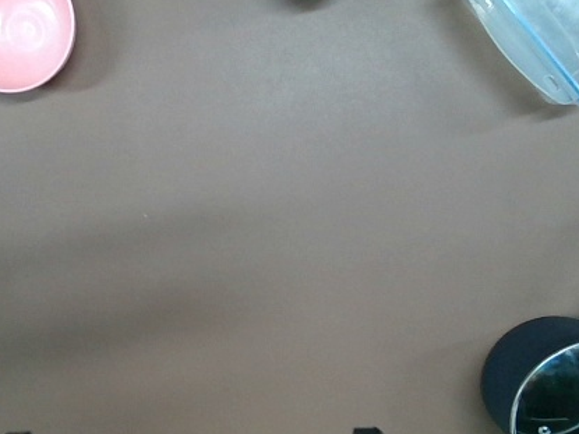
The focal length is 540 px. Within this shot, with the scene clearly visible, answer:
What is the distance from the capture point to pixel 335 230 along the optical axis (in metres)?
0.610

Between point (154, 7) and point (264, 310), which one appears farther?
point (264, 310)

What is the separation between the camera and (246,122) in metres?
0.583

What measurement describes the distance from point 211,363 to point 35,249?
9.50 inches

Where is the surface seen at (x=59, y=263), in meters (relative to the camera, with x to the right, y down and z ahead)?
(-0.262, 0.052, 0.588)

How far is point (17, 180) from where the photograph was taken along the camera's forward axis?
57.0 centimetres

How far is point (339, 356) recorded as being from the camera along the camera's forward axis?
2.080 feet

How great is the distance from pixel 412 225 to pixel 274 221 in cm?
15.3

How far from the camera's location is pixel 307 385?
636 millimetres

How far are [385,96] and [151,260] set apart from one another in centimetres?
31.1

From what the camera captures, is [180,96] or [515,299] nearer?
[180,96]

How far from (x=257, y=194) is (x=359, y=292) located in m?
0.161

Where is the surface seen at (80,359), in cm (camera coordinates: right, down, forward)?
(-24.6, 16.8, 60.8)

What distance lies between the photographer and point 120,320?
0.604 meters

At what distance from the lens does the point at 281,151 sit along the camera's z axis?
59.1cm

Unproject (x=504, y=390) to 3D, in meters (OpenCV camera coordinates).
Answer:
(0.232, 0.188, 0.603)

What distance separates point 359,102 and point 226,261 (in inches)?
8.84

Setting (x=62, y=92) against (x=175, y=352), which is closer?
(x=62, y=92)

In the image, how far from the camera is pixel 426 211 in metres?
0.615

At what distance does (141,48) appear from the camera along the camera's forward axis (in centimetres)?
56.2

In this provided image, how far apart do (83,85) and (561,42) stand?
0.474m
